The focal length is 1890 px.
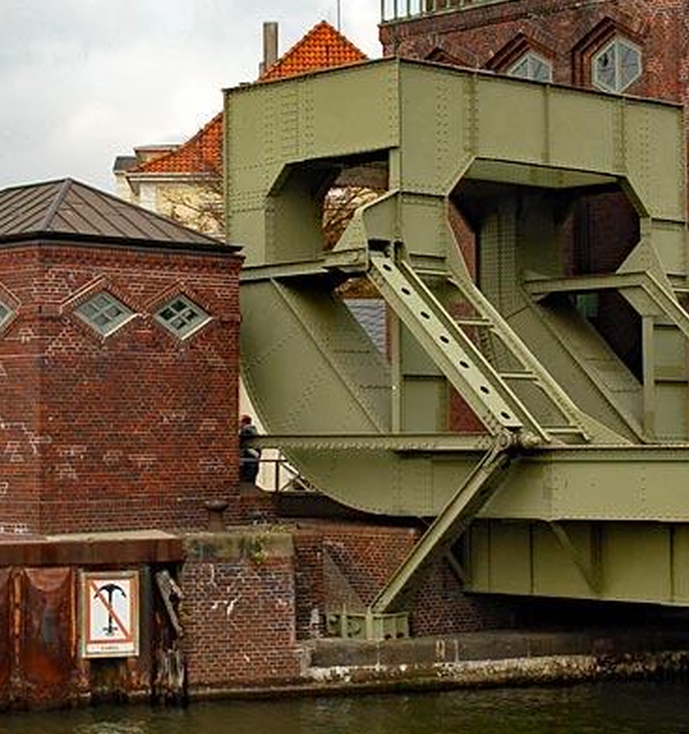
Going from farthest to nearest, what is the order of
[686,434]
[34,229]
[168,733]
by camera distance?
[686,434] > [34,229] > [168,733]

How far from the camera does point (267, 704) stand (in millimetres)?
22011

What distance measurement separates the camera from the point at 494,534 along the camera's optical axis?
81.9 feet

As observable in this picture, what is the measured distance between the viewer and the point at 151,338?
82.3 ft

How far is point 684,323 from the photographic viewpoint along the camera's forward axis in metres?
27.0

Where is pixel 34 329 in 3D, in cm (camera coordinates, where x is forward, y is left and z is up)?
(2422, 396, 48)

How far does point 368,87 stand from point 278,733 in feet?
30.6

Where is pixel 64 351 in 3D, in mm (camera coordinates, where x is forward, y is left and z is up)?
(24269, 3580, 193)

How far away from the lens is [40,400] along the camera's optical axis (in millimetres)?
24091

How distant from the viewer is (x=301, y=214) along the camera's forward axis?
90.9 feet

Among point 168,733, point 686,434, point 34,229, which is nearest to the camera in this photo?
point 168,733

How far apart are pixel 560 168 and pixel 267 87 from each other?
14.3ft

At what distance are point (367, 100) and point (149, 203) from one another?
34.4 metres

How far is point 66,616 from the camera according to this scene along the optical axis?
2168 centimetres

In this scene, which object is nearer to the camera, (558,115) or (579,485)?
(579,485)

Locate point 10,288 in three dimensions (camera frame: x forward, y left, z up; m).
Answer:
(24.53, 4.32, 1.02)

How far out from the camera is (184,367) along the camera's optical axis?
25389mm

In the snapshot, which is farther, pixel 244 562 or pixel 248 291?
pixel 248 291

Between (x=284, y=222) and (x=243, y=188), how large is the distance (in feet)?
2.64

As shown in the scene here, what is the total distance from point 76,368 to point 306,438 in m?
3.57

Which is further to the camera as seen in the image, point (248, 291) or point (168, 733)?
point (248, 291)

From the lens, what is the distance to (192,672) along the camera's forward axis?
73.0 ft

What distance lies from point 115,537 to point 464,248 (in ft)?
35.7
